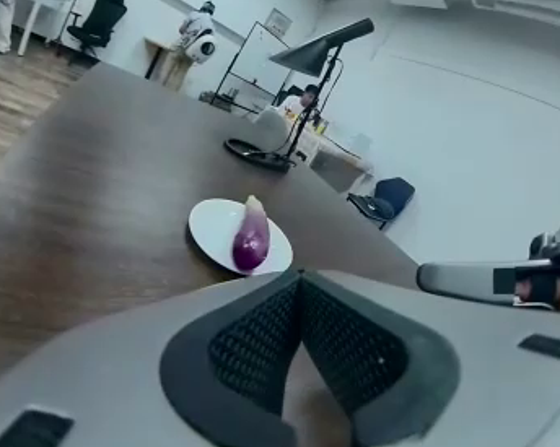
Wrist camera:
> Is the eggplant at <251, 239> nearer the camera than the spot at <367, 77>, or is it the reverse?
The eggplant at <251, 239>.
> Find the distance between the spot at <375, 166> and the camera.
262 centimeters.
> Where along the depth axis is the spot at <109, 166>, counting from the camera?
31 centimeters.
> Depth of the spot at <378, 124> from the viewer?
261 centimeters.
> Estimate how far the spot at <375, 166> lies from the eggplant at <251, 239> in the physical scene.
266 centimeters.
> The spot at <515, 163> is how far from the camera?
159 centimeters.
